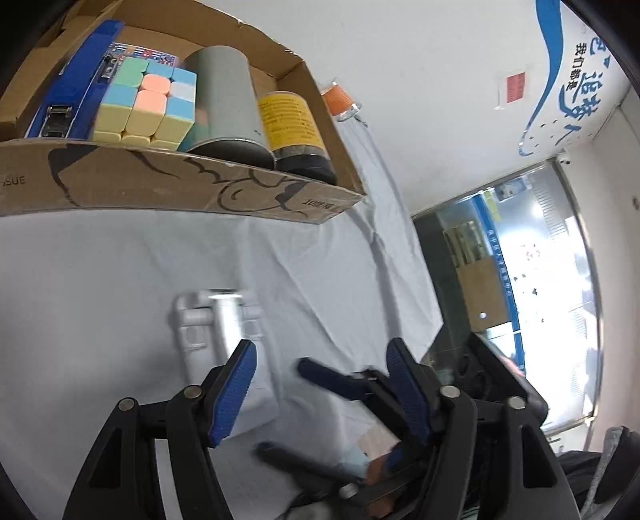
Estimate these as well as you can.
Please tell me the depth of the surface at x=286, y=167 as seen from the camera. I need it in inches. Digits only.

7.7

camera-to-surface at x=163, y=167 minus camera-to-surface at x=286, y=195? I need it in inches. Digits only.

-3.7

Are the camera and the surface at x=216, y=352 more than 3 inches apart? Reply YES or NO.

YES

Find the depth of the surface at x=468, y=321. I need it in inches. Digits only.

74.0

